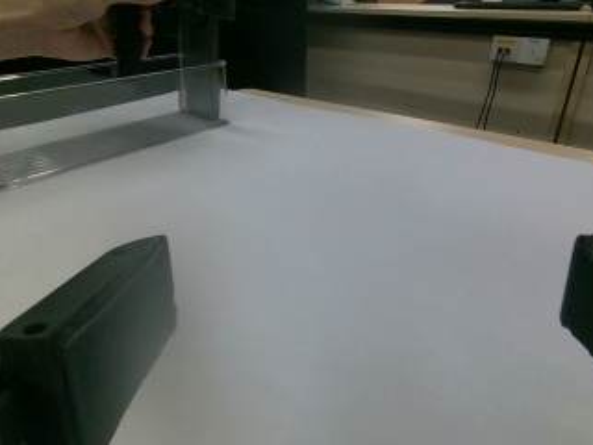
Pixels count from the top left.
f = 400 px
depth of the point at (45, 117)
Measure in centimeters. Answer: 35.9 cm
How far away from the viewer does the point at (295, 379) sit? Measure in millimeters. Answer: 179 mm
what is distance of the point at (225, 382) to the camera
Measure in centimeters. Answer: 18.0 cm
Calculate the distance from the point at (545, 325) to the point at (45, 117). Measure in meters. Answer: 0.402 m
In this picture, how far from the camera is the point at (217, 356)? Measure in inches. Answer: 7.6 in
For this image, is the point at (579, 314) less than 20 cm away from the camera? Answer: yes
